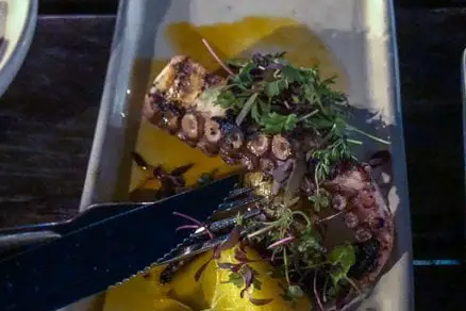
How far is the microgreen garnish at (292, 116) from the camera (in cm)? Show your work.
Endpoints: (232, 61), (341, 169)
Actual span ≈ 7.1 cm
Span in the image = √((341 − 232)² + (169 − 61)²) = 153 px
Focal length ≈ 880 px
Distance = focal length × actual span / span in the image = 880 × 7.1 / 153 = 40.8 cm
